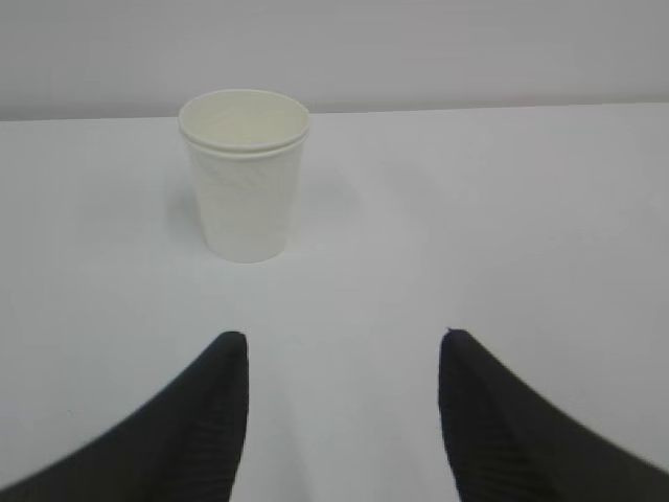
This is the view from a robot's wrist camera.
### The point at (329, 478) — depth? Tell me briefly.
The point at (329, 478) has a depth from the camera of 0.21 m.

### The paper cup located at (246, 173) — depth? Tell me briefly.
The paper cup located at (246, 173) has a depth from the camera of 0.27 m.

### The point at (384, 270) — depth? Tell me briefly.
The point at (384, 270) has a depth from the camera of 0.32 m.

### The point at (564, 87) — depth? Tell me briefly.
The point at (564, 87) has a depth from the camera of 0.57 m.

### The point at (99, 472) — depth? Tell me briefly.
The point at (99, 472) has a depth from the camera of 0.07 m.

